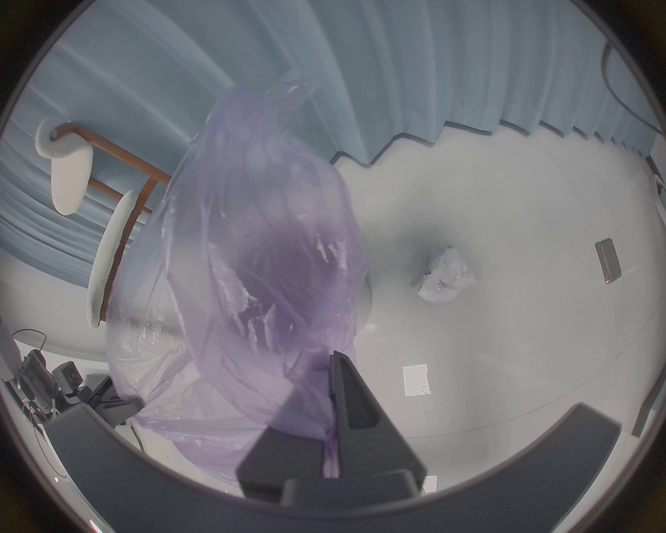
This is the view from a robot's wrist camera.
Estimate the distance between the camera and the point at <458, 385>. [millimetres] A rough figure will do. 242 millimeters
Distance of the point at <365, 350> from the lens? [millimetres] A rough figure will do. 343 millimeters
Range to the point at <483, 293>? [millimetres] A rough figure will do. 292 millimeters
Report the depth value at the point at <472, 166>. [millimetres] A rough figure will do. 390 millimeters
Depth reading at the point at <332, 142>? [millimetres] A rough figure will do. 485 millimeters
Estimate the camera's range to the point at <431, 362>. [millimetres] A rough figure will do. 278 millimeters
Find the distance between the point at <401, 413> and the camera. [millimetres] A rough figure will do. 266 millimeters
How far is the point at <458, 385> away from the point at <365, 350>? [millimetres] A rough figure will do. 190 millimeters
